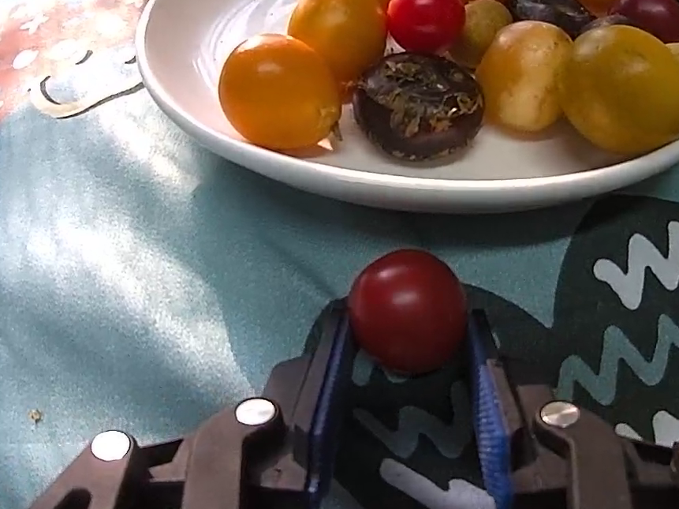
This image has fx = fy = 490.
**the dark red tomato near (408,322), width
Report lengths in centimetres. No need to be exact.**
About 3cm, judging by the image.

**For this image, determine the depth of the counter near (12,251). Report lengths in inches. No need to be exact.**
Depth: 5in.

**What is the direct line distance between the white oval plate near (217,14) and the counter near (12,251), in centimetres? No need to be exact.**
They're about 14cm apart.

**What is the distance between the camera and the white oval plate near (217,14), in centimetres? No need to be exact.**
About 21cm from the camera.

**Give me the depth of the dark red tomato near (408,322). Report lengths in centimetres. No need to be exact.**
Around 11cm.

